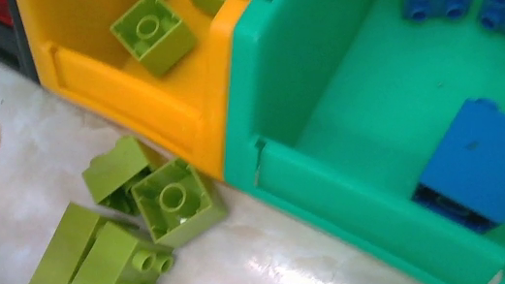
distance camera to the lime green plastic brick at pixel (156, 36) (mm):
203
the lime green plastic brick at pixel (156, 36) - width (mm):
36
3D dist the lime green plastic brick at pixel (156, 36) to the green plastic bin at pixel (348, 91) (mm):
106
